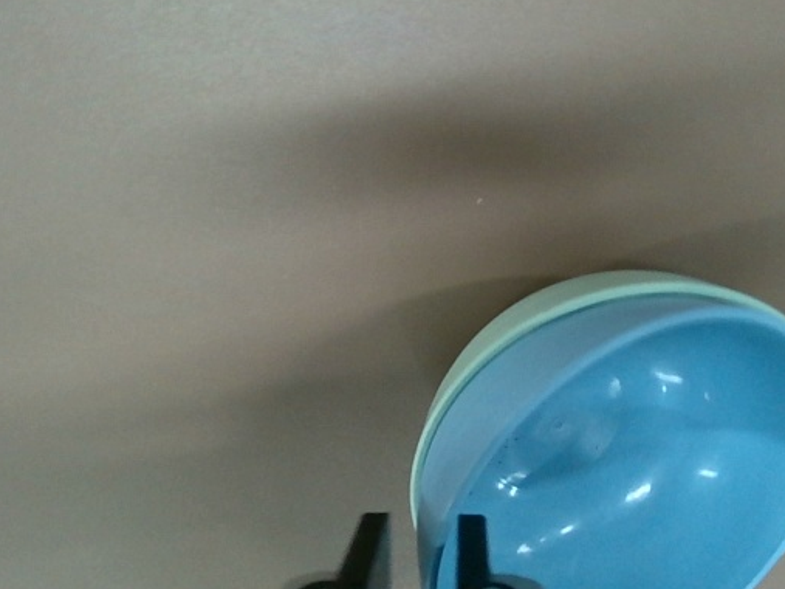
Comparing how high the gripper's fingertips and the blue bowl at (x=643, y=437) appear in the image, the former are lower.
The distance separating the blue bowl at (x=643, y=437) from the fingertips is 9 cm.
